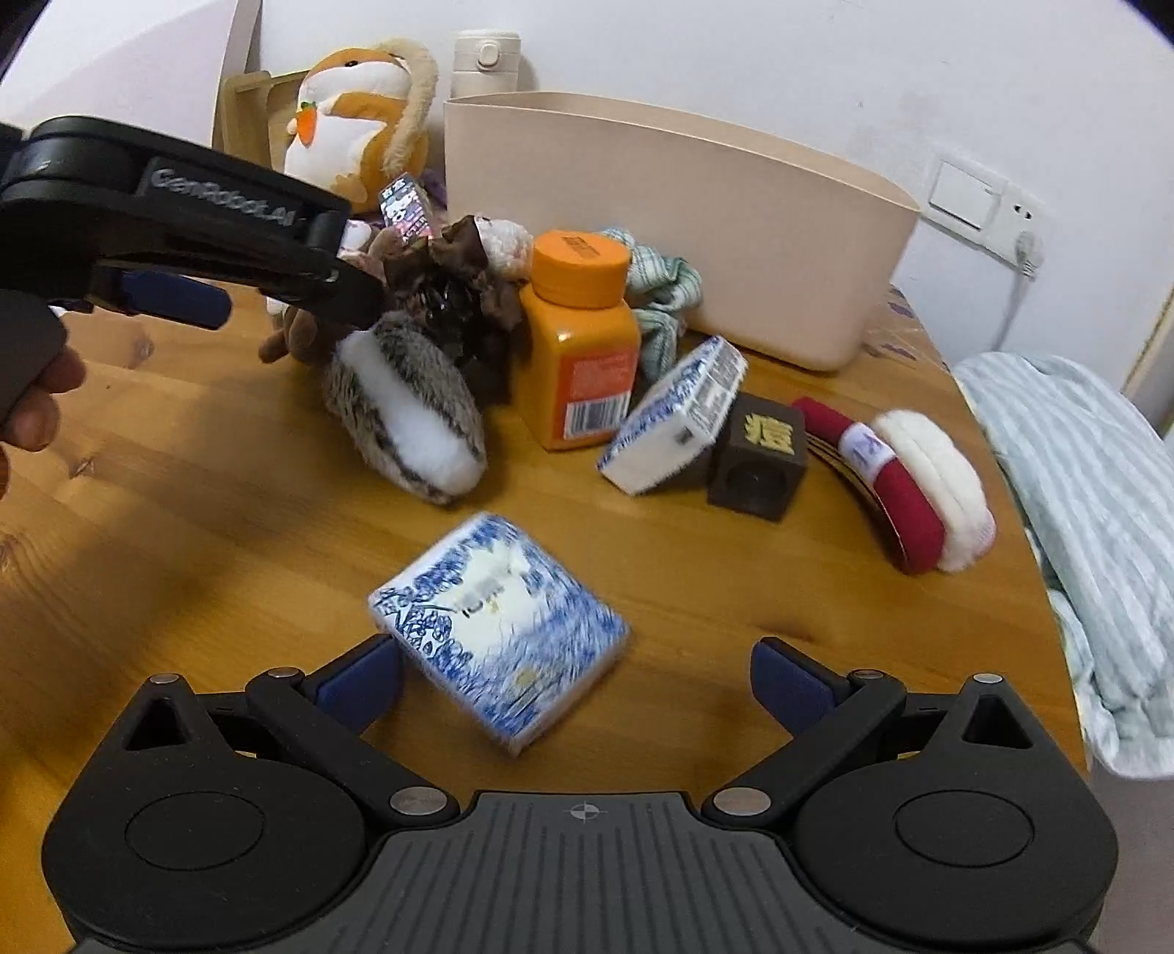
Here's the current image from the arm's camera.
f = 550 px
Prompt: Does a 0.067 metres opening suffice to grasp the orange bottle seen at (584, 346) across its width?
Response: Yes

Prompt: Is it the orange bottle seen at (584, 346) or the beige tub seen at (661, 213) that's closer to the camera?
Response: Going with the orange bottle.

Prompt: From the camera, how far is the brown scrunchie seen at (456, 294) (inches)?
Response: I'd estimate 7.2 inches.

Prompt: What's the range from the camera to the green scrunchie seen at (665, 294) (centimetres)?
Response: 25.9 centimetres, roughly.

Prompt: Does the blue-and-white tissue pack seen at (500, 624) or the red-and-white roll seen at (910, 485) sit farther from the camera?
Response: The more distant is the red-and-white roll.

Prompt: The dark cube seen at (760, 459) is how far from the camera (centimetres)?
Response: Roughly 19.5 centimetres from the viewpoint.

